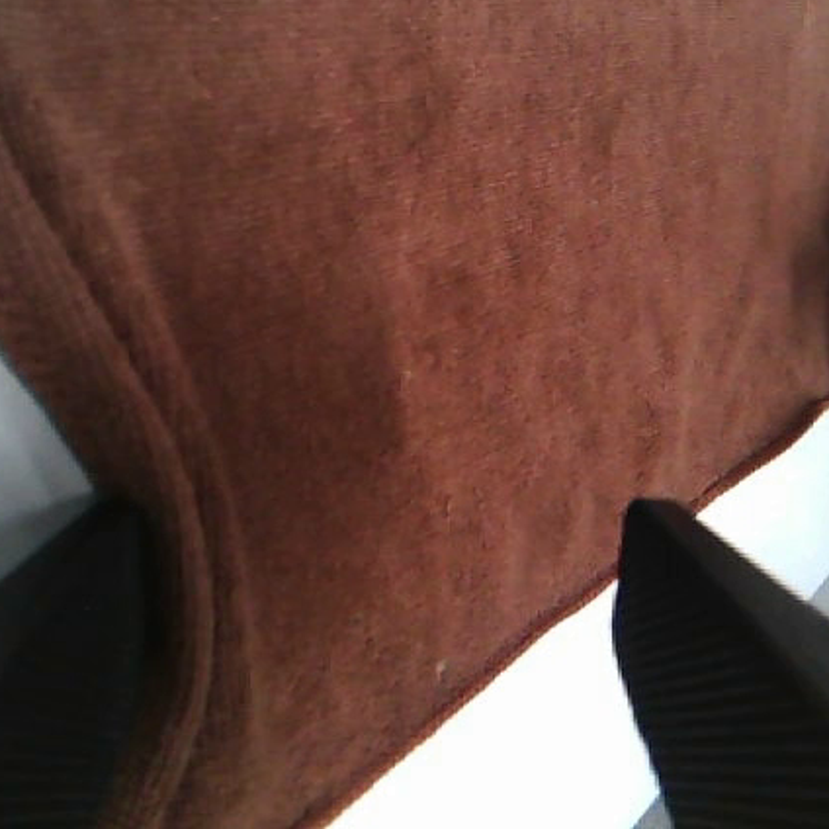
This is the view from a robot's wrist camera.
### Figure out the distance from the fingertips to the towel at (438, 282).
5.1 centimetres

